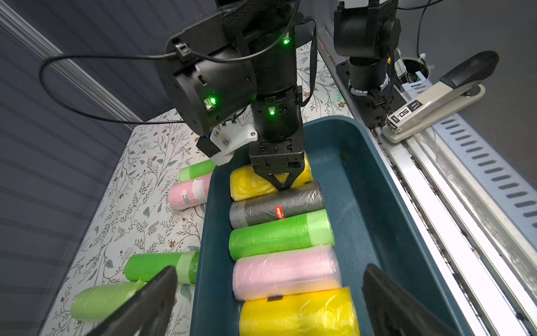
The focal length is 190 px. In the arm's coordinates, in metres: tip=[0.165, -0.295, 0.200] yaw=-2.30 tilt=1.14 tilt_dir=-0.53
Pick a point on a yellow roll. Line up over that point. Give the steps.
Yellow roll: pixel (317, 313)
Where the gripper would land: (321, 294)
Error right in the image ≈ -0.005 m
Error up in the image ≈ -0.015 m
Image right, in the arm's axes = (cos(yaw), sin(yaw)) = (cos(-2.30), sin(-2.30)) = (-0.666, -0.746)
Image up, in the arm's axes = (-sin(yaw), cos(yaw)) = (0.746, -0.666)
Move = error right × image right + error up × image up = -0.005 × (-0.666, -0.746) + (-0.015) × (0.746, -0.666) = (-0.008, 0.014) m
Target = tip + move = (0.165, -0.295) + (-0.008, 0.014) = (0.157, -0.281) m
Length of the move = √((-0.008)² + 0.014²) = 0.016 m
Lined up to begin with (within 0.02 m)? 0.016 < 0.02, so yes
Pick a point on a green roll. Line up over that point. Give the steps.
Green roll: pixel (301, 231)
Where the gripper would land: (321, 294)
Error right in the image ≈ -0.015 m
Error up in the image ≈ 0.065 m
Image right, in the arm's axes = (cos(yaw), sin(yaw)) = (cos(-2.30), sin(-2.30)) = (-0.666, -0.746)
Image up, in the arm's axes = (-sin(yaw), cos(yaw)) = (0.746, -0.666)
Move = error right × image right + error up × image up = -0.015 × (-0.666, -0.746) + 0.065 × (0.746, -0.666) = (0.058, -0.032) m
Target = tip + move = (0.165, -0.295) + (0.058, -0.032) = (0.223, -0.327) m
Length of the move = √(0.058² + (-0.032)²) = 0.066 m
Lined up to begin with (within 0.02 m)? 0.066 ≥ 0.02, so no
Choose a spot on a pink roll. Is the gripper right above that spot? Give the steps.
Pink roll: pixel (297, 271)
Where the gripper would land: (321, 294)
Error right in the image ≈ -0.021 m
Error up in the image ≈ 0.021 m
Image right, in the arm's axes = (cos(yaw), sin(yaw)) = (cos(-2.30), sin(-2.30)) = (-0.666, -0.746)
Image up, in the arm's axes = (-sin(yaw), cos(yaw)) = (0.746, -0.666)
Move = error right × image right + error up × image up = -0.021 × (-0.666, -0.746) + 0.021 × (0.746, -0.666) = (0.030, 0.002) m
Target = tip + move = (0.165, -0.295) + (0.030, 0.002) = (0.195, -0.293) m
Length of the move = √(0.030² + 0.002²) = 0.030 m
Lined up (within 0.02 m)? 0.030 ≥ 0.02, so no
